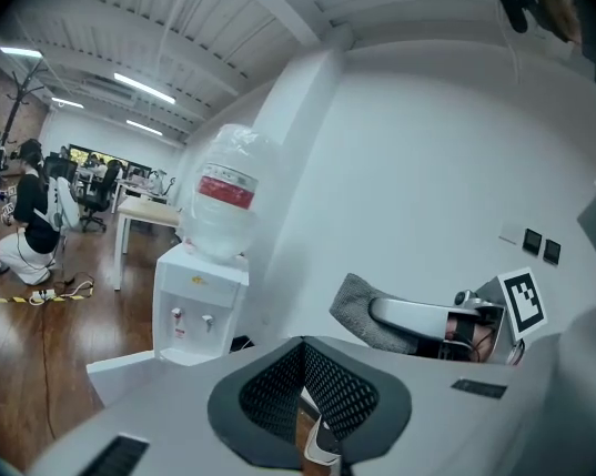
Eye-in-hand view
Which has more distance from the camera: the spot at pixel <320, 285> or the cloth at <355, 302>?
the spot at pixel <320, 285>
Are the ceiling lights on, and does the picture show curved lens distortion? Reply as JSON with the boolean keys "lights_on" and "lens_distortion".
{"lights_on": true, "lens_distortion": true}
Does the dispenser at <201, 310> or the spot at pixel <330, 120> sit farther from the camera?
the spot at pixel <330, 120>
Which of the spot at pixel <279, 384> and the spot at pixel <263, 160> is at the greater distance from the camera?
the spot at pixel <263, 160>
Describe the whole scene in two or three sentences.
This is a wide, curved view of an indoor workspace with white walls, a wooden floor and strip lights on the ceiling. A white water cooler stands by the wall, and part of a grey device with a dark, textured gripper fills the bottom of the view. On the left, a person is low to the floor, with desks and office chairs further back.
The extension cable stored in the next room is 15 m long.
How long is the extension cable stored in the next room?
The extension cable is 15 m long.
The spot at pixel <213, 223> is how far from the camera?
around 49.6 cm
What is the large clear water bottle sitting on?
It is sitting on top of the white water dispenser.
